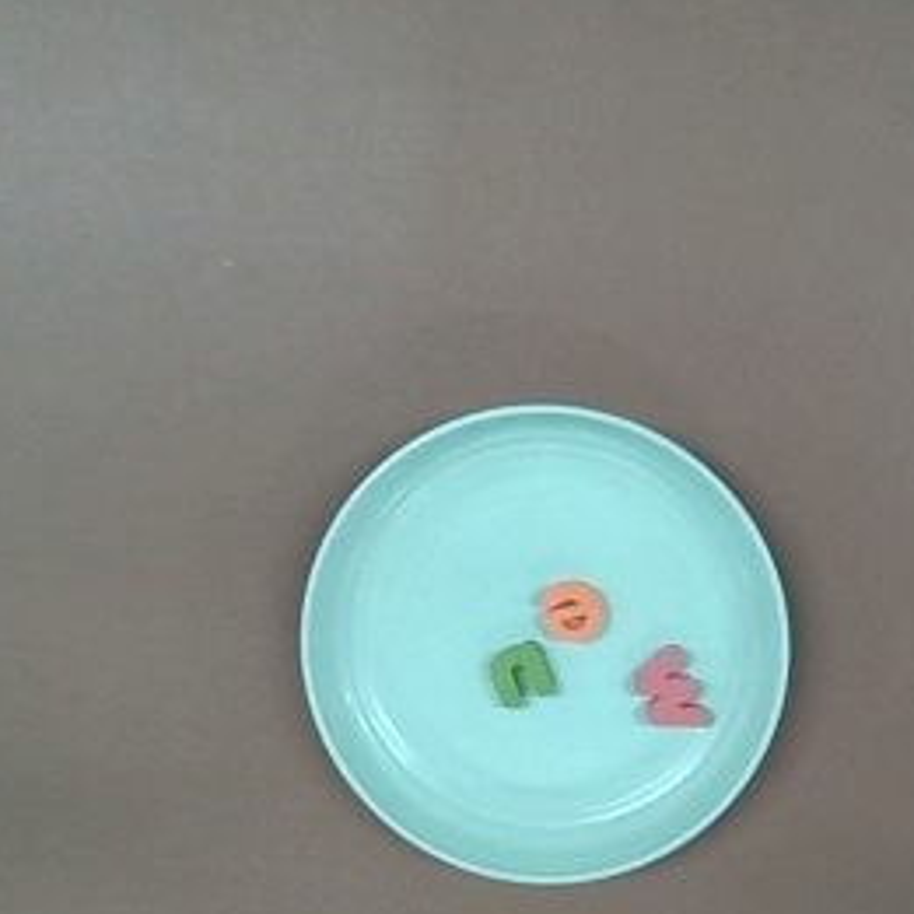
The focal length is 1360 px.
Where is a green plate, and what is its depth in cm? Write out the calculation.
Pixel: (418, 551)
Edge pixels: (302, 646), (793, 646)
Size in the image = 793 - 302 = 491 px
Real size ~ 20.1 cm
Distance = focal length * real size / size in the image = 1360 * 20.1 / 491 = 55.7 cm
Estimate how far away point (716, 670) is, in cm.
56.3
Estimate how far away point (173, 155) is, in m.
0.556
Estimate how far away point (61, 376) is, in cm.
57.3
